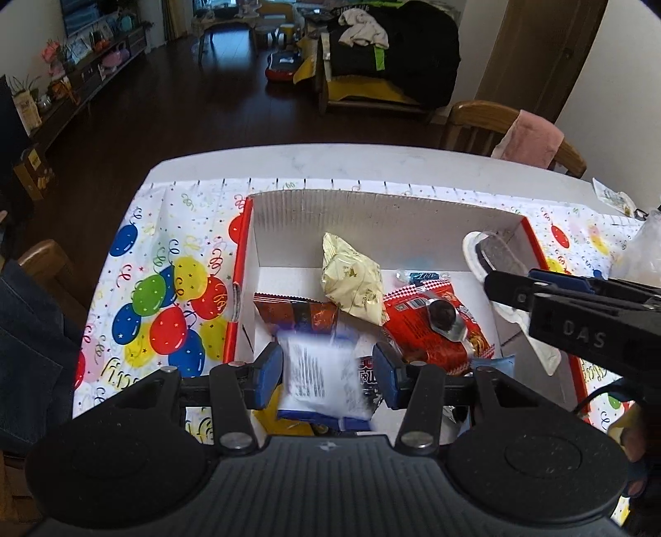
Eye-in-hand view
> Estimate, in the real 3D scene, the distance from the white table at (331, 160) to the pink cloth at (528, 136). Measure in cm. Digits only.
60.4
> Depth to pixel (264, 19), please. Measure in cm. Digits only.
290.2
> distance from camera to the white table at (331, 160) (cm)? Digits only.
44.8
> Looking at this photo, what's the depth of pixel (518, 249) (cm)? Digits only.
28.2
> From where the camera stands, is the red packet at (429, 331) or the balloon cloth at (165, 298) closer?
red packet
